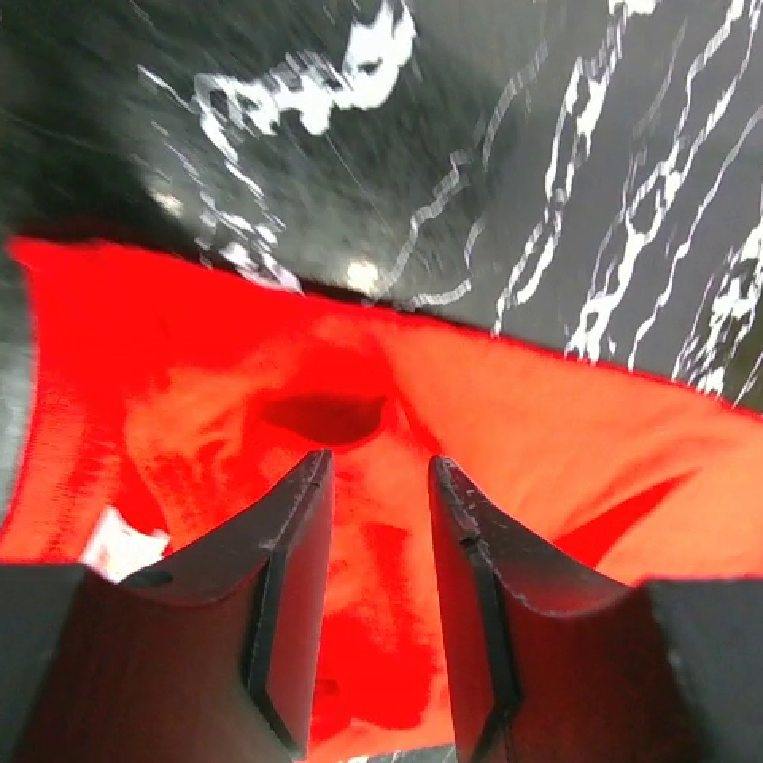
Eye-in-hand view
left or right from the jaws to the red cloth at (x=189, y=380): left
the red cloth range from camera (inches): 7.0
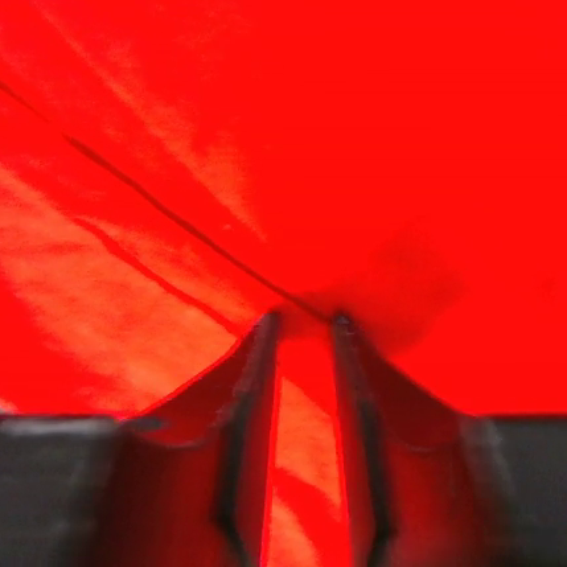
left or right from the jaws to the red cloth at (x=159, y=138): left
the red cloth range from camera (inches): 5.2
